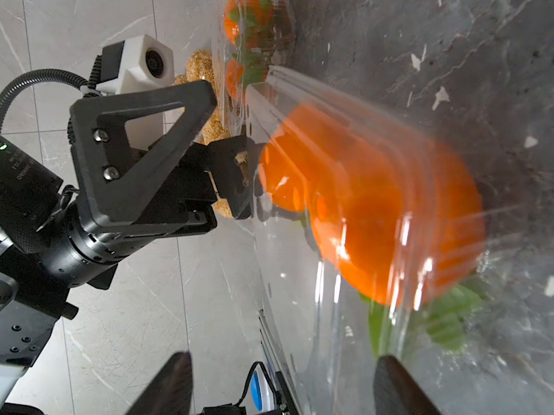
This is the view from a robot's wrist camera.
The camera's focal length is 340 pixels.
The orange at (249,7): how far in front of the fingers, along the direction the hand points (centimeters)? Roughly is fine.
Answer:
30 centimetres.
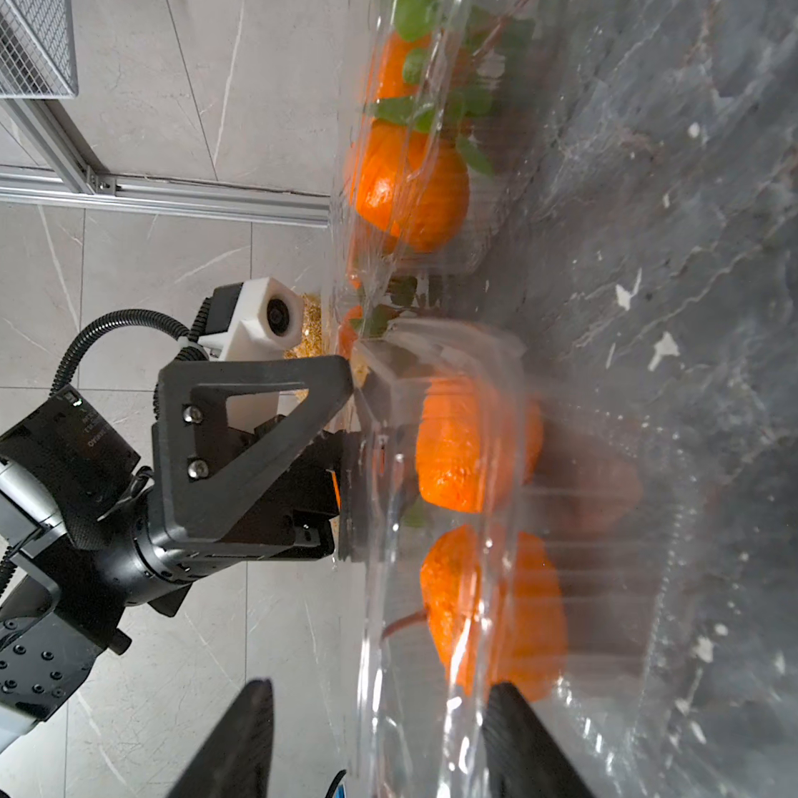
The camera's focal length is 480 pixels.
The container at (588,478): how far in front of the fingers, along the direction the hand points (centimeters)? Roughly is fine.
Answer:
8 centimetres.
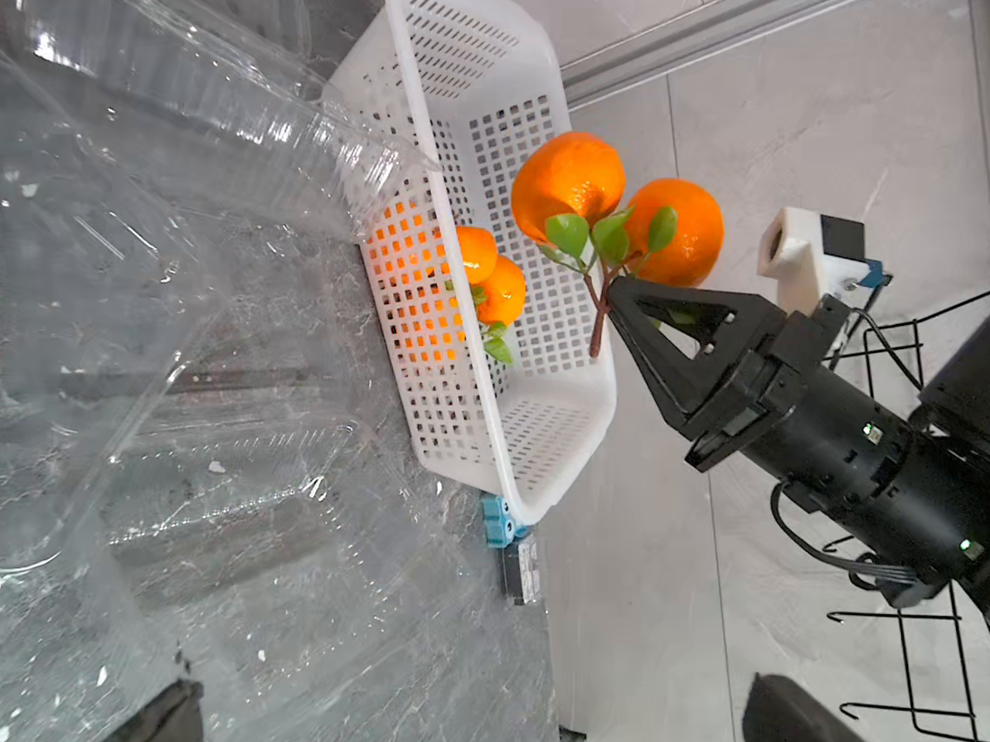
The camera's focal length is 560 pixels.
The orange at (574,175): how far in front of the fingers, along the direction the hand points (centimeters)? Roughly is fine.
Answer:
26 centimetres.
